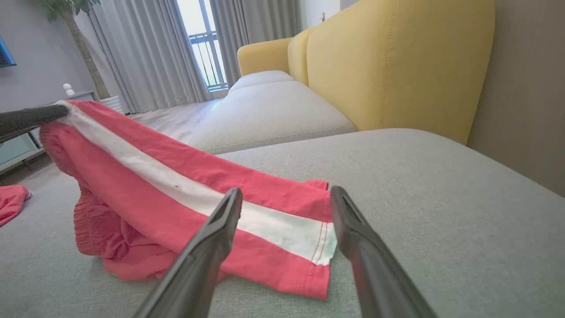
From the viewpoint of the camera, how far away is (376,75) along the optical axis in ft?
1.86

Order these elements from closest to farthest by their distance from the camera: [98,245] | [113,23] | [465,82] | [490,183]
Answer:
[98,245]
[490,183]
[465,82]
[113,23]

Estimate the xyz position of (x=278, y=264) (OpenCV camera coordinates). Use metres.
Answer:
(-0.004, 0.079, 0.194)

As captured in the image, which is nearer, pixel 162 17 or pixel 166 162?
pixel 166 162

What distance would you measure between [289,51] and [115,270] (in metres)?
2.54

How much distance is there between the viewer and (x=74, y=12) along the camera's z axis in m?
2.45

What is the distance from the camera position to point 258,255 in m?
0.20

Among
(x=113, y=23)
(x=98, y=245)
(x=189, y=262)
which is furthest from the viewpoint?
(x=113, y=23)

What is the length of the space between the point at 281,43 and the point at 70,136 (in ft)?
9.11

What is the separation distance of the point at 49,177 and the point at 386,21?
7.782 ft

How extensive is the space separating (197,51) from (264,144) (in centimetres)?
359.5

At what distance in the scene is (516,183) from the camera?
0.27 meters

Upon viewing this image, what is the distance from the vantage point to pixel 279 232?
0.694 feet

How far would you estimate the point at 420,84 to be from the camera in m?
0.54

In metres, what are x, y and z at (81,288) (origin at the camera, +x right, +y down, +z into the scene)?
(-0.202, 0.112, 0.209)

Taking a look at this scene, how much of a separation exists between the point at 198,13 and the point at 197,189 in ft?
13.20

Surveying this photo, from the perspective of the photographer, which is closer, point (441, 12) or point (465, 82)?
point (441, 12)

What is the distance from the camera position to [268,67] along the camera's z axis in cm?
260.5

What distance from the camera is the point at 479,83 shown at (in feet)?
1.80

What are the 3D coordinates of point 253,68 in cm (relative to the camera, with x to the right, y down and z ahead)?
(-35.3, -130.8, 262.3)

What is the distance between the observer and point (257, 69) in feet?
8.61

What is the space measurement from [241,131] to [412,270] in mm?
583

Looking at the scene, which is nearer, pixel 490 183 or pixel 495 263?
pixel 495 263
